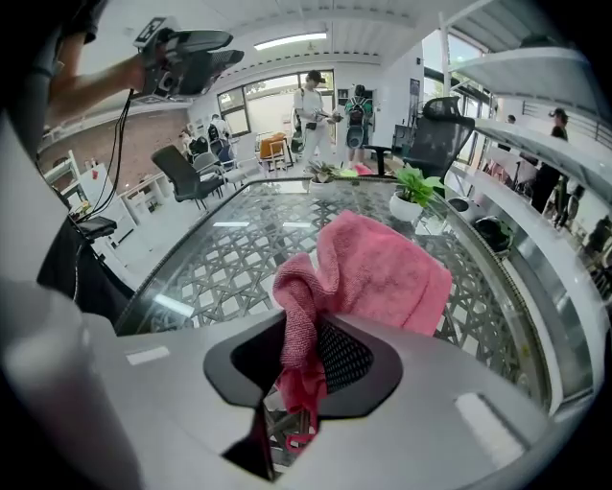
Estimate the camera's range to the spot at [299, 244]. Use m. I'd estimate 0.239 meters.
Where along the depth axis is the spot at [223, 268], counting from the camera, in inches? The spot at [223, 268] sits about 8.1 inches away.
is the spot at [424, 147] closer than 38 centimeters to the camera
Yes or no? No.
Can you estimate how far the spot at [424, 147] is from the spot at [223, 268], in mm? About 1349 millimeters.
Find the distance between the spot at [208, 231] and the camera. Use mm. That's 279 millimeters.
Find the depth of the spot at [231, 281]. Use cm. About 18.9 centimeters.
